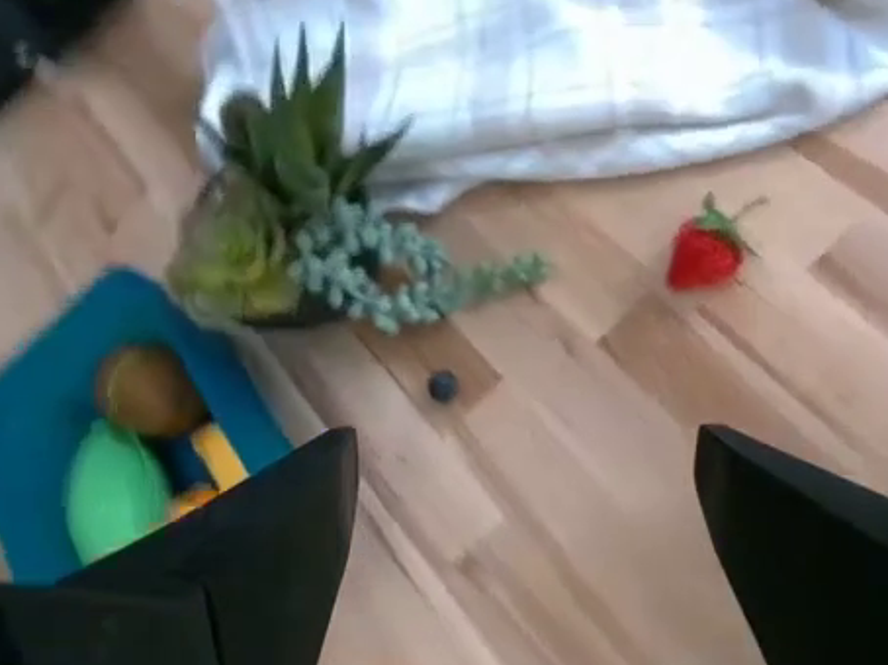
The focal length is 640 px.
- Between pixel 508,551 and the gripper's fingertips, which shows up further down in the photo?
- Pixel 508,551
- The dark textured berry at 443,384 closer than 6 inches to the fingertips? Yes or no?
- No
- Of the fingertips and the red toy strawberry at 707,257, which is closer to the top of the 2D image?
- The red toy strawberry at 707,257
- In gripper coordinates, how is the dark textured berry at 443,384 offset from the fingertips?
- Left by 1.1 inches, then down by 2.9 inches, then forward by 7.7 inches
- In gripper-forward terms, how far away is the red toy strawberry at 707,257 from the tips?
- Roughly 7.2 inches
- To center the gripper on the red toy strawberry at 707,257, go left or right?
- Right
